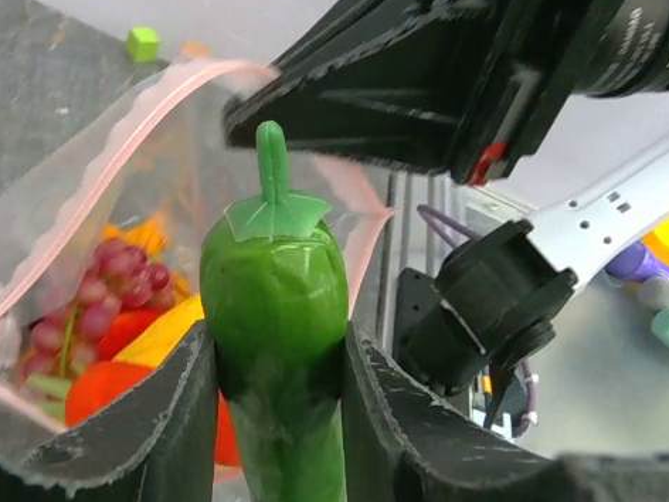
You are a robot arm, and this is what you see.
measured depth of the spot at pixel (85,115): 54.7 cm
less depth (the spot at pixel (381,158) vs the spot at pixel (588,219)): the spot at pixel (381,158)
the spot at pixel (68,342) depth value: 32.2 cm
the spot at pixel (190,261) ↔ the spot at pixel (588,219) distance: 29.5 cm
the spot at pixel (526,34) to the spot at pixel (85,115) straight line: 46.4 cm
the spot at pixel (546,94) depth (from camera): 19.2 cm
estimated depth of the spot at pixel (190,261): 47.7 cm
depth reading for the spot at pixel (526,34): 18.5 cm
